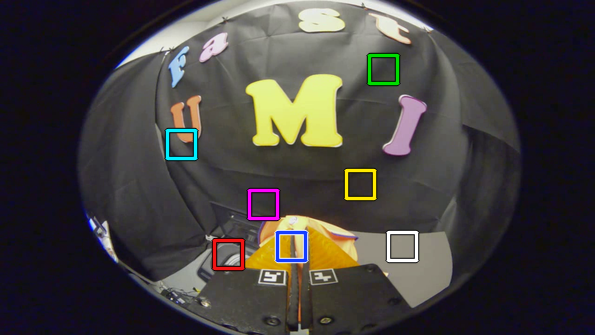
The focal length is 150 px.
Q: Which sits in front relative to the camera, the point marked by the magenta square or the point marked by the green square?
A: point marked by the green square
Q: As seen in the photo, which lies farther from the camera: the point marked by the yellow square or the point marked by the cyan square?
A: point marked by the cyan square
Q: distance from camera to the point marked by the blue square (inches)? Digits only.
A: 4.0
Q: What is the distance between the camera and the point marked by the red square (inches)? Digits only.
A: 19.4
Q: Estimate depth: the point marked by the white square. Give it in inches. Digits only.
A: 18.3
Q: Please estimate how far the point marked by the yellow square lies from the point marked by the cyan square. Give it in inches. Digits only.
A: 43.0
